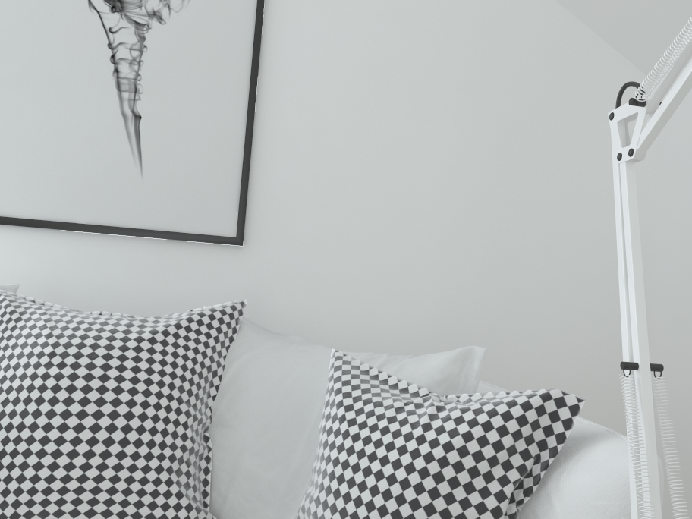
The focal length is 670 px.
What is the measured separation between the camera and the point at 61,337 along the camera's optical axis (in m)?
1.23

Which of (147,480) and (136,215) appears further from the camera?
(136,215)

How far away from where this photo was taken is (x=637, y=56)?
1907mm

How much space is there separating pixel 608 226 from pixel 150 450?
1394 millimetres

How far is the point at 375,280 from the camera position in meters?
1.80

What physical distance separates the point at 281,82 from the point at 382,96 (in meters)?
0.27

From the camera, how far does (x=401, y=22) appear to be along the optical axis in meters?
1.85

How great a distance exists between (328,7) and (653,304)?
4.00 feet

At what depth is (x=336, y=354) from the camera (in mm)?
1182

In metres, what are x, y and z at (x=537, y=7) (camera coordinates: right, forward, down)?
(0.55, 1.91, -0.72)

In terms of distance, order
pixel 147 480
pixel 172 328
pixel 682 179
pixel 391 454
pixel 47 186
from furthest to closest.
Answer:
pixel 682 179
pixel 47 186
pixel 172 328
pixel 147 480
pixel 391 454

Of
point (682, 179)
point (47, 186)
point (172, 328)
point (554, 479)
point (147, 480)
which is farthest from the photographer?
point (682, 179)

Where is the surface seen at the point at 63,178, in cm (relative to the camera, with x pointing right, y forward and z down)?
(-70, 169, -20)

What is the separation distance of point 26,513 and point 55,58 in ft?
3.68

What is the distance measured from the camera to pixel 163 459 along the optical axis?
1.14 m

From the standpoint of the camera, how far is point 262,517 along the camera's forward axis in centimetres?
120

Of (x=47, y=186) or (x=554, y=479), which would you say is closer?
(x=554, y=479)

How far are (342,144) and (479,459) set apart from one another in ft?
3.58

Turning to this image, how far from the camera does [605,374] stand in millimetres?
1888

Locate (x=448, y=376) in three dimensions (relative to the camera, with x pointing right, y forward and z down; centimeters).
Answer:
(18, 118, 21)

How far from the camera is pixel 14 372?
118 centimetres

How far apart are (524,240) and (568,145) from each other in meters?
0.31

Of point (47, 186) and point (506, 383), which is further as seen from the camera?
point (506, 383)
